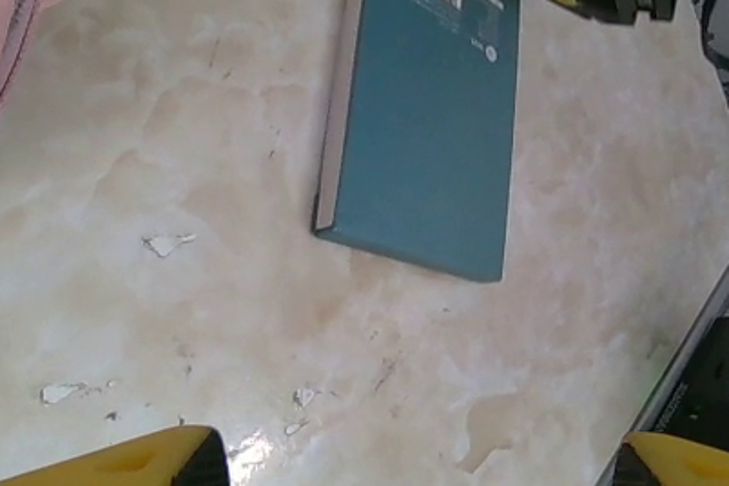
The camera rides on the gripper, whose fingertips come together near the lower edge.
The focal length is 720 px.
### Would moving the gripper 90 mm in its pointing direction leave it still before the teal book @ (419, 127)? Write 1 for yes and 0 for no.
1

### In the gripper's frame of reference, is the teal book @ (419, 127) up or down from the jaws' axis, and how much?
down by 26 mm

